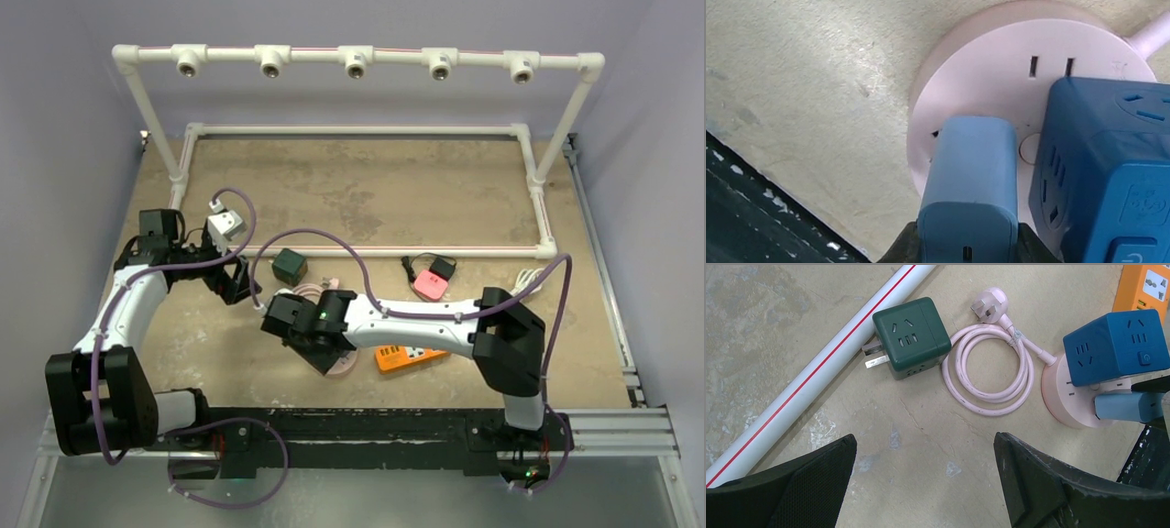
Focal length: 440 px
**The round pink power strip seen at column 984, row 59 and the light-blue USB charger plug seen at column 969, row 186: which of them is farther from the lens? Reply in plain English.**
For the round pink power strip seen at column 984, row 59 versus the light-blue USB charger plug seen at column 969, row 186, the deeper object is the round pink power strip.

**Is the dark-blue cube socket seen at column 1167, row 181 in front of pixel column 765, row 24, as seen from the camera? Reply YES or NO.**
YES.

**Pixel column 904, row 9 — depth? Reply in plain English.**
In camera coordinates, pixel column 904, row 9 has a depth of 17.1 centimetres.

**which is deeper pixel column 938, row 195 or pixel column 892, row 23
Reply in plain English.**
Given pixel column 938, row 195 and pixel column 892, row 23, the farther one from the lens is pixel column 892, row 23.

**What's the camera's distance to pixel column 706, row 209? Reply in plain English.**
The z-distance from the camera to pixel column 706, row 209 is 20.9 centimetres.

